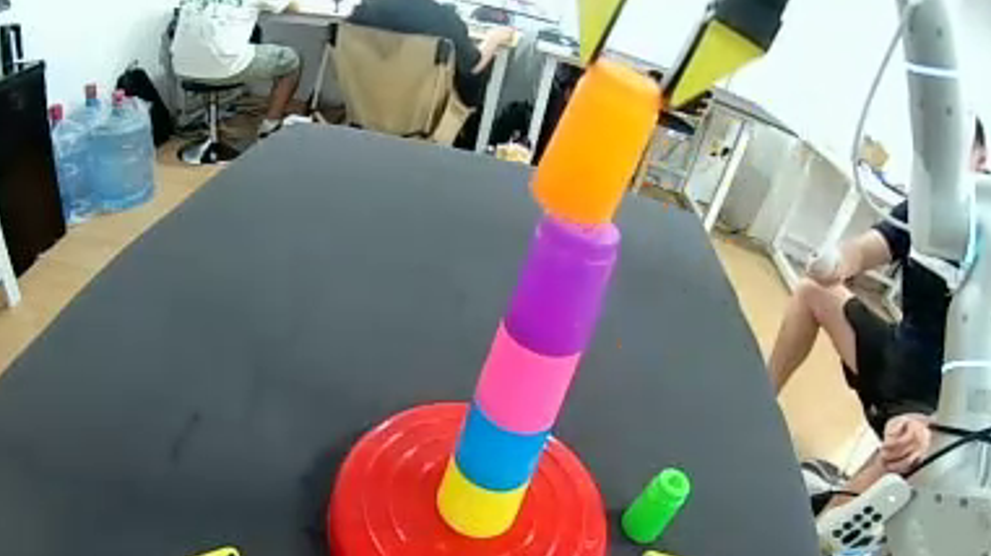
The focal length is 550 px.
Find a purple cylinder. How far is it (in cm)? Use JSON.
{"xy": [560, 281], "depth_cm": 19.8}
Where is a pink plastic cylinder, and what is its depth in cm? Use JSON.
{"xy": [521, 385], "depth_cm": 22.9}
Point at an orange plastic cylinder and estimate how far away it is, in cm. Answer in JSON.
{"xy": [607, 126], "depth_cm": 15.7}
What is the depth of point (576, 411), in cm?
42.6
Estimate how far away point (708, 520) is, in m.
0.36
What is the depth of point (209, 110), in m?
2.37
